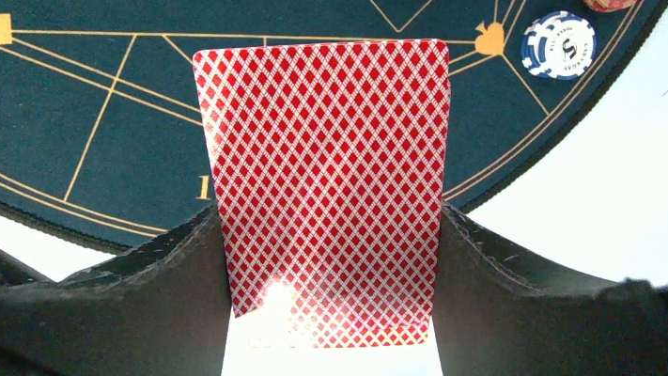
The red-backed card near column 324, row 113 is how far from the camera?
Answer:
I'd say 10.3cm.
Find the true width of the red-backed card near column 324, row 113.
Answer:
Best guess: 6.2cm.
